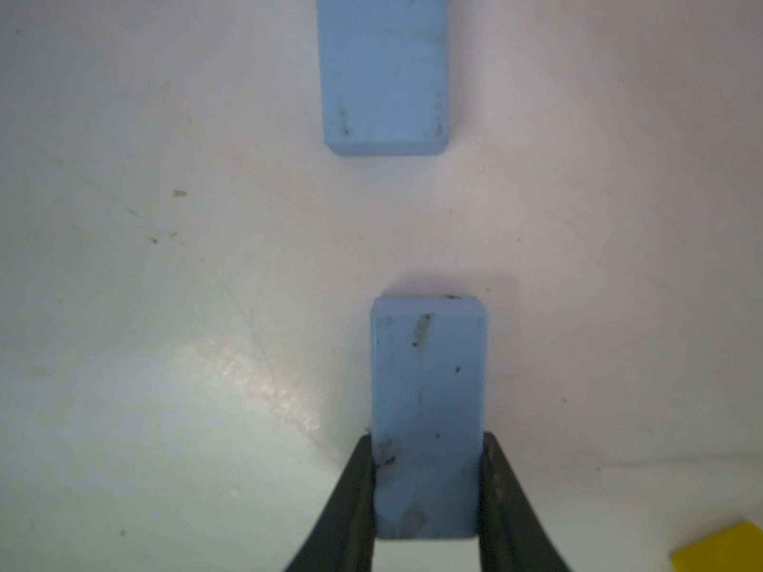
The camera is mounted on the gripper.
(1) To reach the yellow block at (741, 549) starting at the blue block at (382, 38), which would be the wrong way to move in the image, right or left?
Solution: left
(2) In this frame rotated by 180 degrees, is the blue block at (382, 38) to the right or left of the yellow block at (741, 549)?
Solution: right
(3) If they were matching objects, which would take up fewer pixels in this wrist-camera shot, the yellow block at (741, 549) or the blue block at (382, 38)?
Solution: the yellow block
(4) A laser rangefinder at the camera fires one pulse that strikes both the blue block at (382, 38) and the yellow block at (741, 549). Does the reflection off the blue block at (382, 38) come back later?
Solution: no
